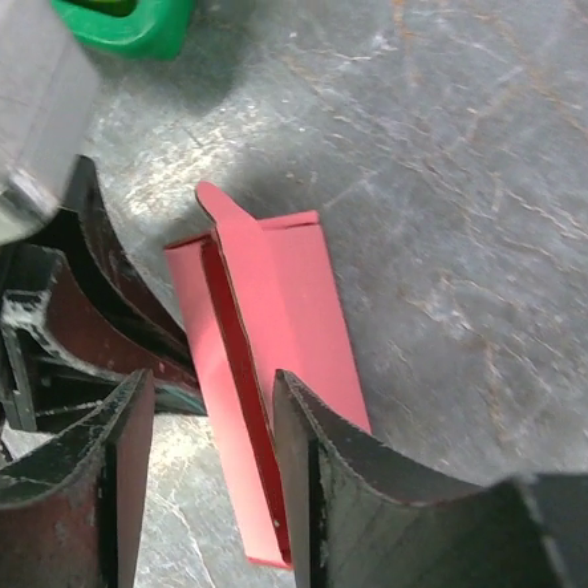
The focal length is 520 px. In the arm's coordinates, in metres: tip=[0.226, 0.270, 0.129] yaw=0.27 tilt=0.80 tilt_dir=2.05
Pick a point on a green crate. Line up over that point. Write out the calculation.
Green crate: at (125, 27)
Where the gripper would land: (231, 362)
Offset right in the picture ≈ -0.041 m
Offset up in the picture ≈ 0.121 m
Picture right, in the arm's axes = (cos(yaw), sin(yaw)) = (cos(0.27), sin(0.27)) = (0.964, 0.267)
Picture up, in the arm's axes = (-sin(yaw), cos(yaw)) = (-0.267, 0.964)
Move = offset right × picture right + offset up × picture up = -0.041 × (0.964, 0.267) + 0.121 × (-0.267, 0.964) = (-0.072, 0.106) m
Goal = tip + move = (0.226, 0.270) + (-0.072, 0.106) = (0.154, 0.376) m
Length of the move = √((-0.072)² + 0.106²) = 0.128 m
Lined up before the move (within 0.02 m)? 0.128 ≥ 0.02, so no
